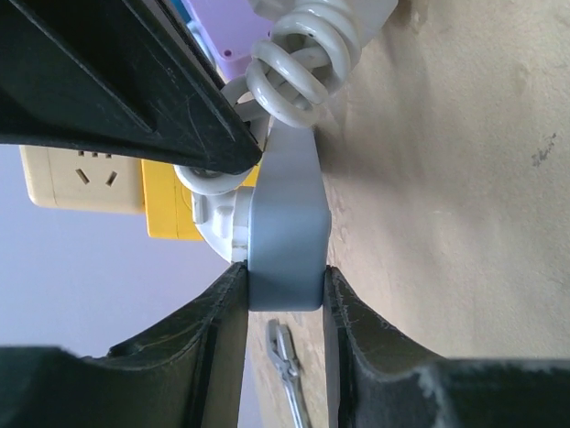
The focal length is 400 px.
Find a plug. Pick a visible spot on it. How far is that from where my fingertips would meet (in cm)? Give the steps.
Where the fingertips would meet: at (288, 276), depth ≈ 14.8 cm
Plug: at (78, 180), depth ≈ 19.7 cm
Ahead = object depth - fingertip depth = 19.7 - 14.8 = 4.9 cm
Right of the fingertips ≈ -10.9 cm
Down from the fingertips ≈ -4.0 cm
Distance = √(ahead² + right² + down²) = √(4.9² + (-10.9)² + (-4.0)²) = 12.6 cm
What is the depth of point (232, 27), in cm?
31.0
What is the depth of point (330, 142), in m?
0.265
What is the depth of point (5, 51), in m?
0.104
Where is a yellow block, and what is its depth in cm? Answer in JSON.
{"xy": [167, 194], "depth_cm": 20.1}
